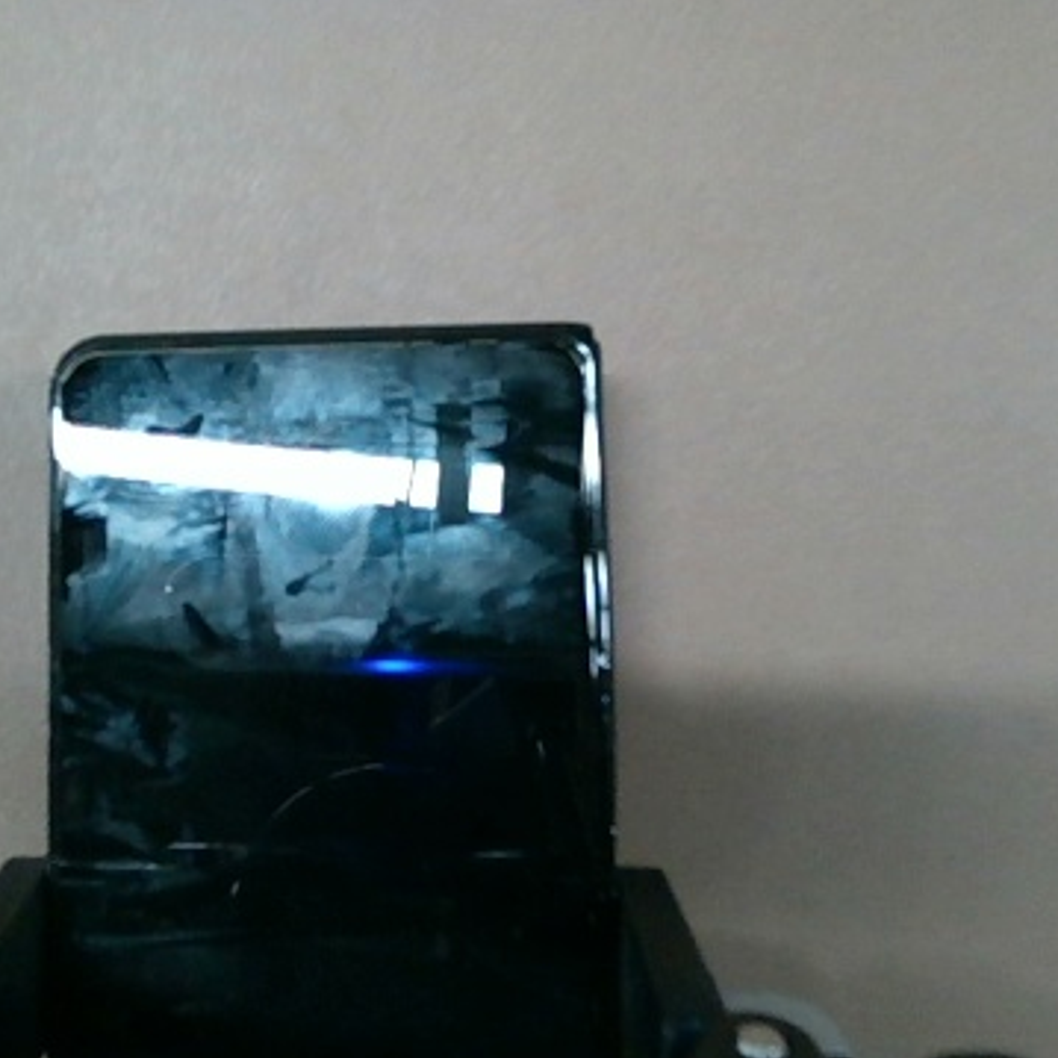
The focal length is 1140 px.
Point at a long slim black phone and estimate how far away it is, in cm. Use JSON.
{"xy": [337, 755], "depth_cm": 13.9}
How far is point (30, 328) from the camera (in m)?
0.173
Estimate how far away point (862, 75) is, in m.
0.170
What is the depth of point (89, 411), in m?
0.142
